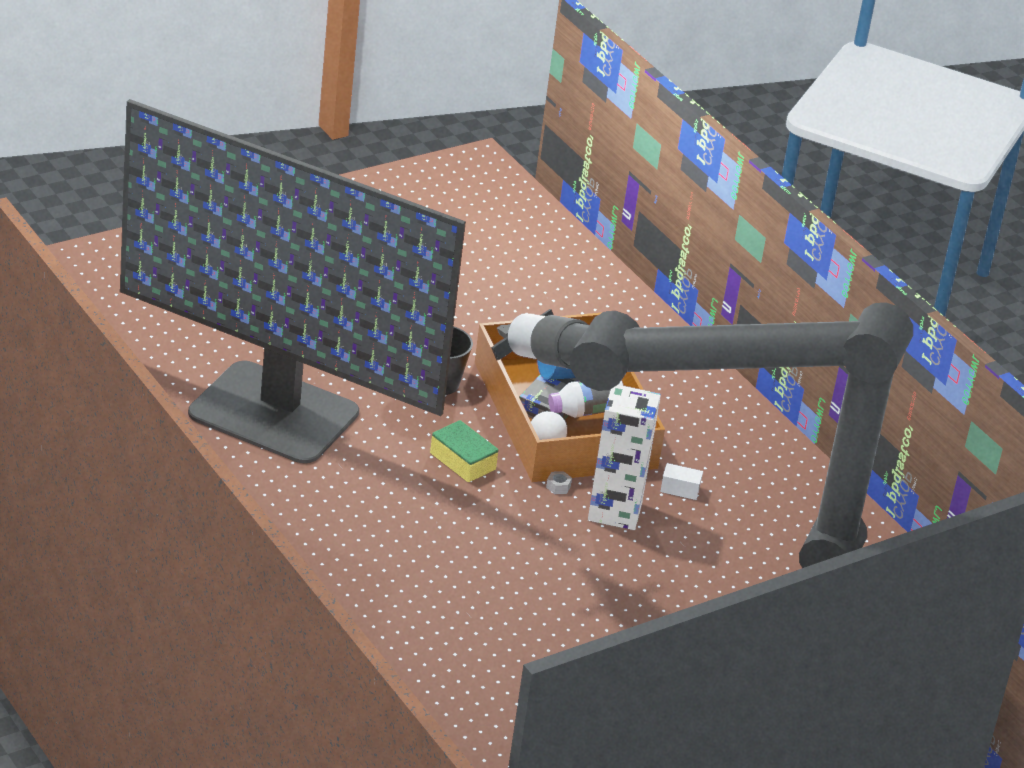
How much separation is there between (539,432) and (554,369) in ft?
0.419

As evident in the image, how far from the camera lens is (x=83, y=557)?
185.91 inches

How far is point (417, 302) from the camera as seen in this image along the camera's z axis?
166.52 inches

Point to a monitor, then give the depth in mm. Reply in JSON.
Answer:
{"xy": [287, 278], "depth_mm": 4316}

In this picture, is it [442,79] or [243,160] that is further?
[442,79]

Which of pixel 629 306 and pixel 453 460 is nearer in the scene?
pixel 453 460

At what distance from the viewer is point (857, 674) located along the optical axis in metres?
4.082

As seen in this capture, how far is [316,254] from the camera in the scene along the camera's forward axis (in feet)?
14.004

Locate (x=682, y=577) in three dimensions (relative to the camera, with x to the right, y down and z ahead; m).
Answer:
(0.244, 0.277, 4.268)

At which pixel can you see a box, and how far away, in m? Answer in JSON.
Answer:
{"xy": [623, 457], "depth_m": 4.269}

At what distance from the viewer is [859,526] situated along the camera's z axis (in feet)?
13.549

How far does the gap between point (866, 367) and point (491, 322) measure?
0.851 meters

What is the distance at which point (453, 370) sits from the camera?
4519 mm

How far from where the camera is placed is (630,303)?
4.806m

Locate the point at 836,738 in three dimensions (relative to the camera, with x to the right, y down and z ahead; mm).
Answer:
(451, 493, 4145)

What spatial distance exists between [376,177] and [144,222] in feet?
2.359

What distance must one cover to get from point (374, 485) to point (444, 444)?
12.4 cm

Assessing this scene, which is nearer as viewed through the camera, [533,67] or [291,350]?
[291,350]

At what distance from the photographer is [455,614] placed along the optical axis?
4150 millimetres
